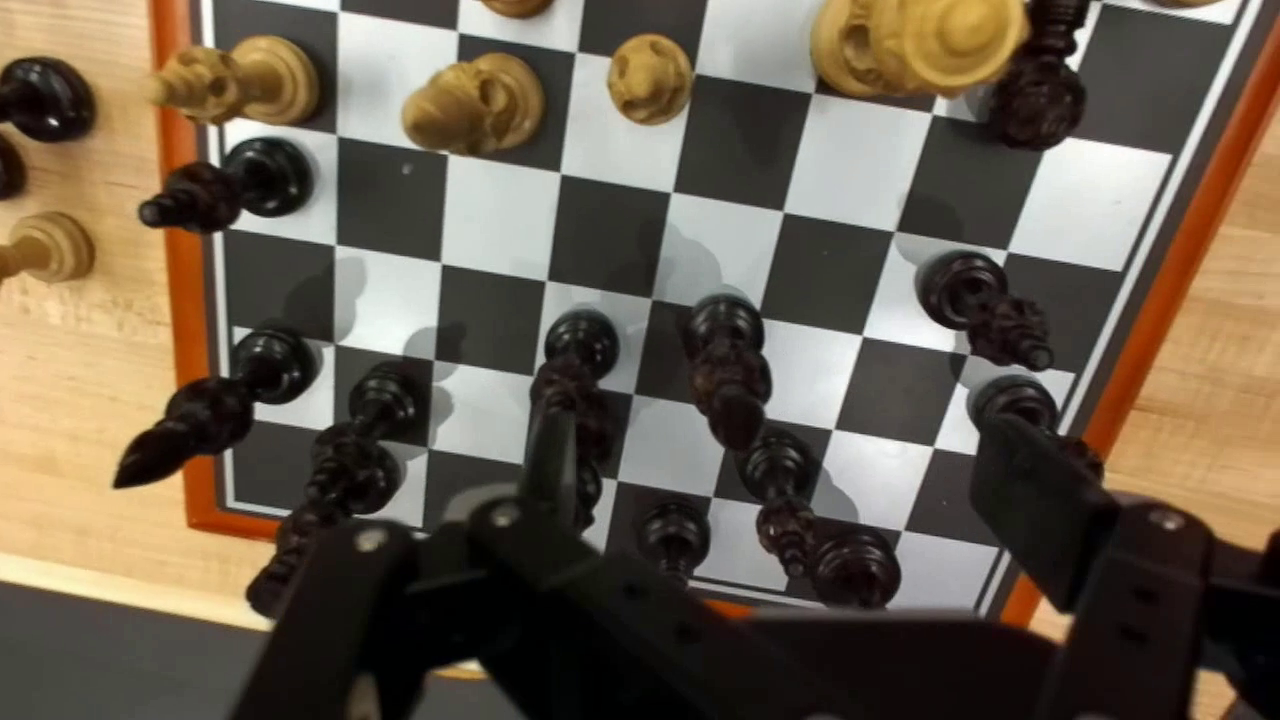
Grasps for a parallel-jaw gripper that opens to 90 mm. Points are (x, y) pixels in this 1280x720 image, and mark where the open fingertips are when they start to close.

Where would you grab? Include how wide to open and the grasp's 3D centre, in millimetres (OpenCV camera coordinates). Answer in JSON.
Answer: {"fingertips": [[639, 364], [827, 394]], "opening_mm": 58, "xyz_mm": [28, 6, 225]}

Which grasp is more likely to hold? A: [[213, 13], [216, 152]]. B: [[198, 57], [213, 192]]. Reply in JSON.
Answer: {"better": "A", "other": "blocked"}

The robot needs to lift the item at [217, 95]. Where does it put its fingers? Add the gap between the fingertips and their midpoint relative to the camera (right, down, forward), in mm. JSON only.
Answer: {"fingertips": [[168, 40], [270, 134]], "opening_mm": 36, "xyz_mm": [-123, -80, 214]}

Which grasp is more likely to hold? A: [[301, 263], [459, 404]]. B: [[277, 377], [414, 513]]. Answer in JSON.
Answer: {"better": "B", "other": "misses"}

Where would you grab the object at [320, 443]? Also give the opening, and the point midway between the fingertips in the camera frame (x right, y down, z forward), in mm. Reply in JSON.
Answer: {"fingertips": [[287, 433], [412, 456]], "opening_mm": 44, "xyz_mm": [-101, 29, 254]}

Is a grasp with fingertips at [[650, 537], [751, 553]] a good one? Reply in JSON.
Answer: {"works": false, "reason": "misses"}

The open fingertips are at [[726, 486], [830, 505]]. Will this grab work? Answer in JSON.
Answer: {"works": true}

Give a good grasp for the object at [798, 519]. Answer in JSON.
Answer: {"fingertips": [[723, 507], [837, 489]]}

